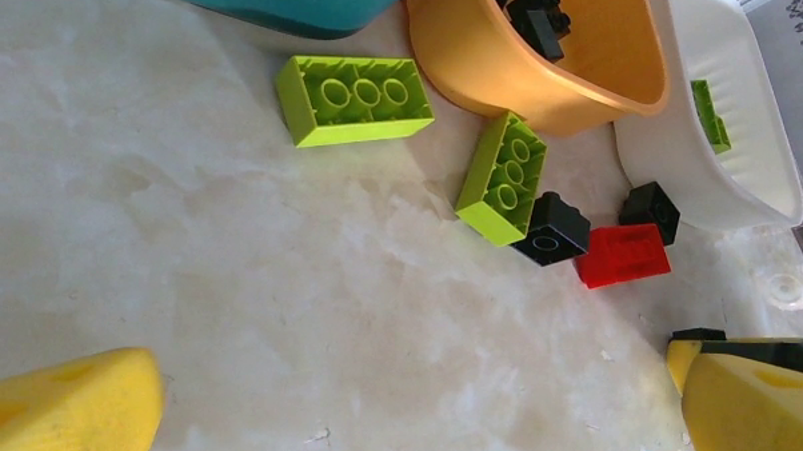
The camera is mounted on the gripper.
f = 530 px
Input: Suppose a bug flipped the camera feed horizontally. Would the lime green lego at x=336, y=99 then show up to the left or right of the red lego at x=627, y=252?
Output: Right.
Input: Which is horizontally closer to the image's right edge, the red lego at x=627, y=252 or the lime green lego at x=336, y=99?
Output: The red lego.
